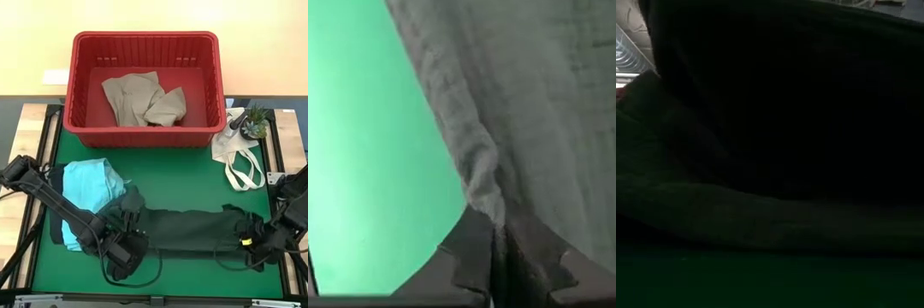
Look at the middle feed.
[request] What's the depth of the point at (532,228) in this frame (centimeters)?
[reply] Roughly 8.2 cm
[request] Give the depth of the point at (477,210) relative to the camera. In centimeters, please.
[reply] Roughly 9.3 cm
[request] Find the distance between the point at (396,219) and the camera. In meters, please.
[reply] Roughly 0.219 m
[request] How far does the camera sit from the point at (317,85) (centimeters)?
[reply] Roughly 23.5 cm
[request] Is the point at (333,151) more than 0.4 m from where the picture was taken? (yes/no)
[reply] No
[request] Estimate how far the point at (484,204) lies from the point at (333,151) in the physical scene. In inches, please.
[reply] Roughly 6.4 in
